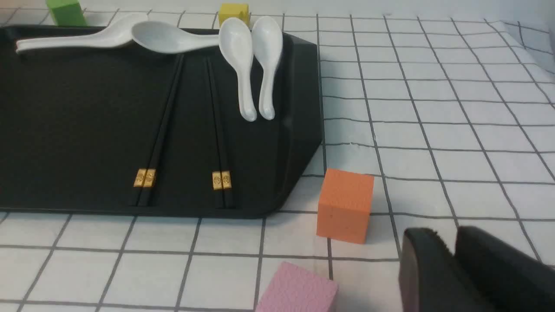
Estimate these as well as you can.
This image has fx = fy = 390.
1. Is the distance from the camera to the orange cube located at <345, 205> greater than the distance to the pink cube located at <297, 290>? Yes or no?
yes
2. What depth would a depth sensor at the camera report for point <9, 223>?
about 28.0 centimeters
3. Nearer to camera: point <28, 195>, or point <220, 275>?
point <220, 275>
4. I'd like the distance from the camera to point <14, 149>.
about 33.3 centimeters
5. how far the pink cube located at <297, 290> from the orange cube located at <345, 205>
about 6.4 centimeters
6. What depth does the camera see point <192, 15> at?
about 54.2 centimeters
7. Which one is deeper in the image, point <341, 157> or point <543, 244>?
point <341, 157>
